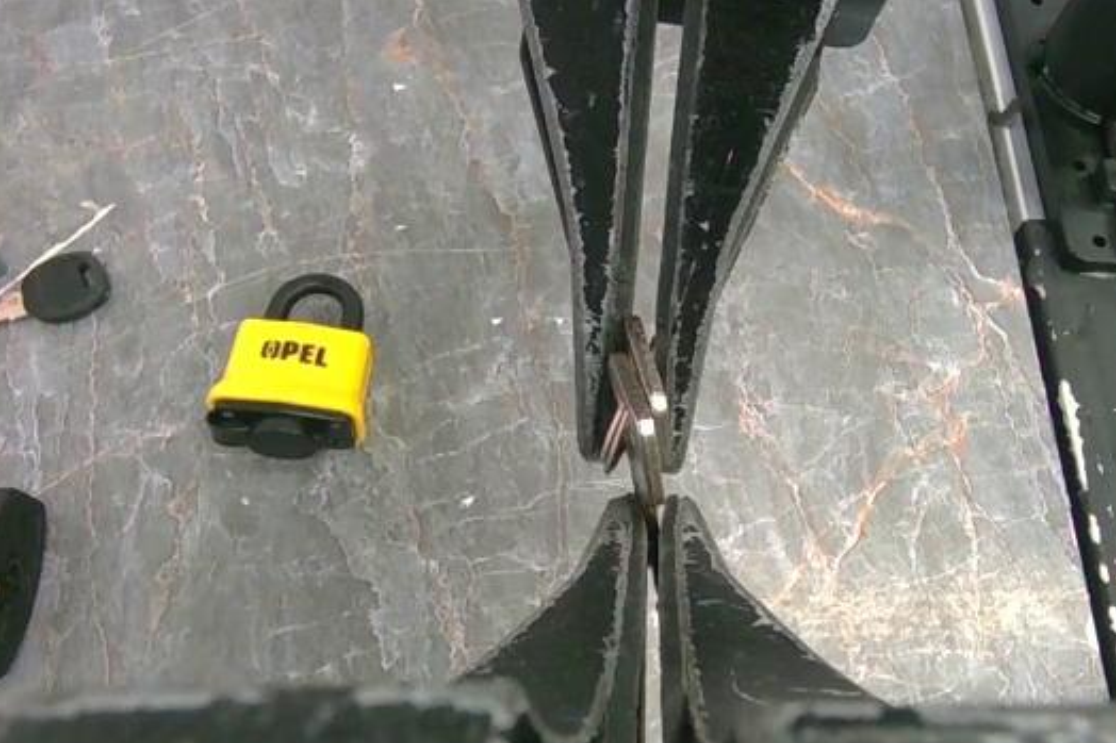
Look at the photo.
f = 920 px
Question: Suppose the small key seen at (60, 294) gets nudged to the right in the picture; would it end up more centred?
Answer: Yes

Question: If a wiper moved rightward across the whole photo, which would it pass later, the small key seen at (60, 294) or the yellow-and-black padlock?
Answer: The yellow-and-black padlock

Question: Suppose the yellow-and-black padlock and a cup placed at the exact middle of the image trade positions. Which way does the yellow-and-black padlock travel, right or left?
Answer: Right

